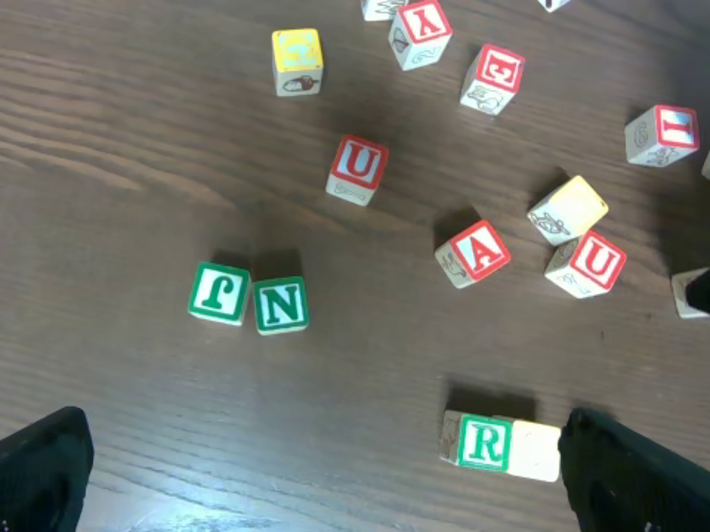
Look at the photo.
Which direction, left or right, would the green-faced cube near (221, 282) need to go to end up on the other side of the green-edged cube near (474, 436) as seen by the camera?
(A) left
(B) right
Answer:
(B)
If the aim is to nudge the yellow-topped cube near (570, 212) so it ends up nearer the green-faced cube near (221, 282), should the gripper contact the yellow-topped cube near (570, 212) on its left or right side from the camera's perspective?
(A) right
(B) left
Answer:
(A)
Going from the bottom of the image toward the top, which do you get to later: the green-faced cube near (221, 282) or the green-edged cube near (474, 436)?
(A) the green-faced cube
(B) the green-edged cube
Answer:
(A)
